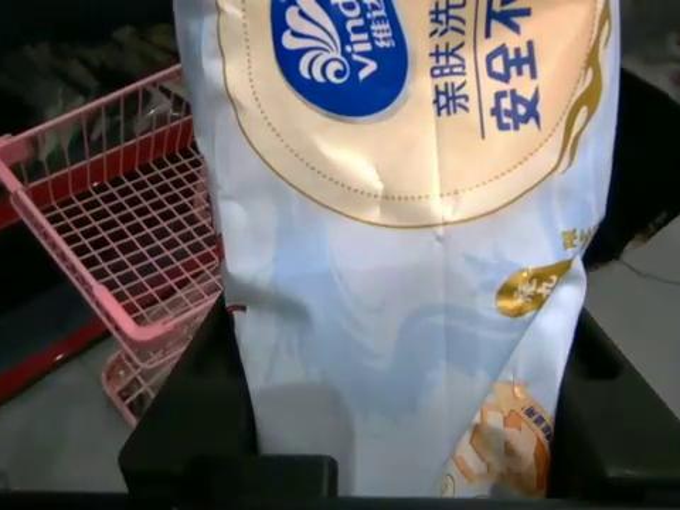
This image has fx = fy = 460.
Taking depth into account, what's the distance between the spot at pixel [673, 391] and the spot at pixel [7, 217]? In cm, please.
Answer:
169.0
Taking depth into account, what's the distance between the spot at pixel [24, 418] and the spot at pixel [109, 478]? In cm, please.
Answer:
21.4
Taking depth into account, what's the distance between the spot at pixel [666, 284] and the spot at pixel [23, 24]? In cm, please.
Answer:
189.2
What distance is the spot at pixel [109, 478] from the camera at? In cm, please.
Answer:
96.4
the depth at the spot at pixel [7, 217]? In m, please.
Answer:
0.721
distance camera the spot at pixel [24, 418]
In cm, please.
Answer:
97.1
